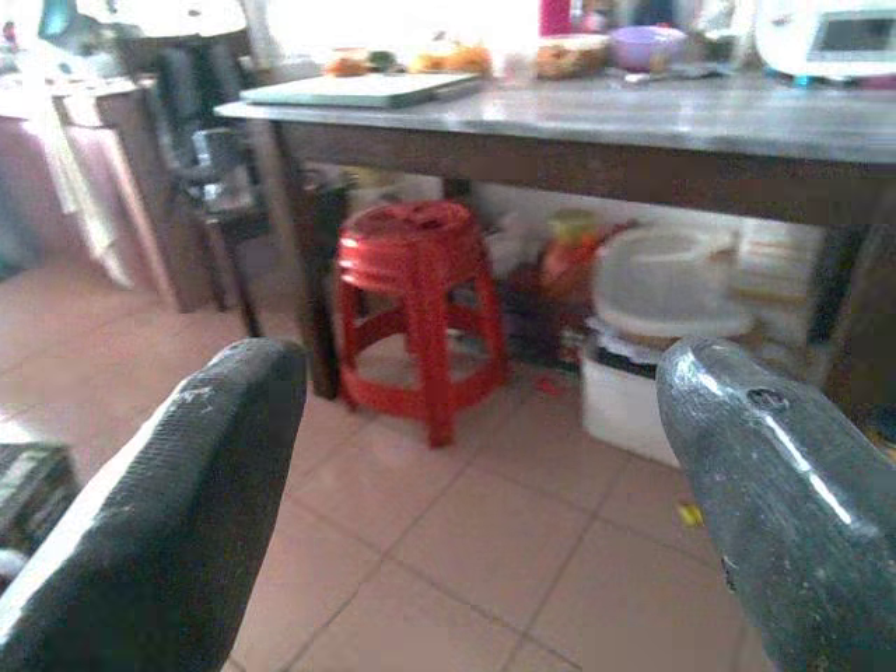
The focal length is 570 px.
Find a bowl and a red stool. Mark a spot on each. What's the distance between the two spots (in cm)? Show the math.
Bowl: pixel (641, 48), depth ~ 105.8 cm
Red stool: pixel (412, 252), depth ~ 105.7 cm
Difference in the image plane ~ 57.2 cm
Depth difference = 105.8 - 105.7 = 0.1 cm
Total distance = sqrt(difference in the image plane**2 + depth difference**2) = sqrt(57.2**2 + 0.1**2) = 57.2 cm
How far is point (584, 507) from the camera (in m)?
1.076
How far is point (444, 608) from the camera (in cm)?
93.3
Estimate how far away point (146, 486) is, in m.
0.060
